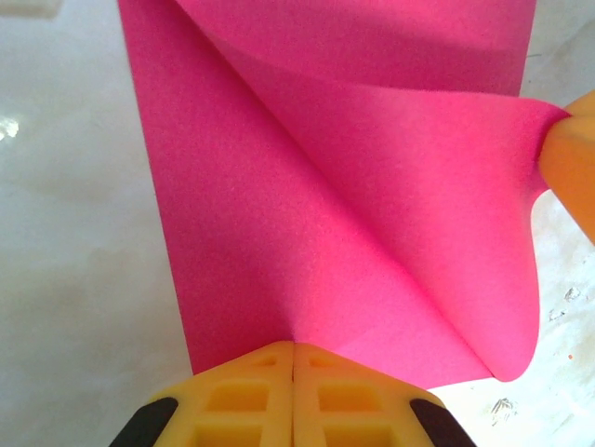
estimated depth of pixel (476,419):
15 centimetres.
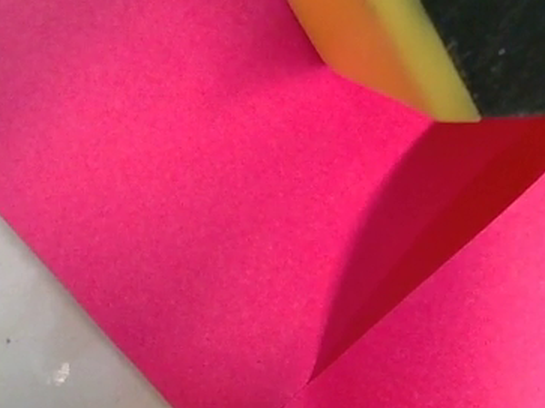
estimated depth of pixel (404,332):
9 centimetres.
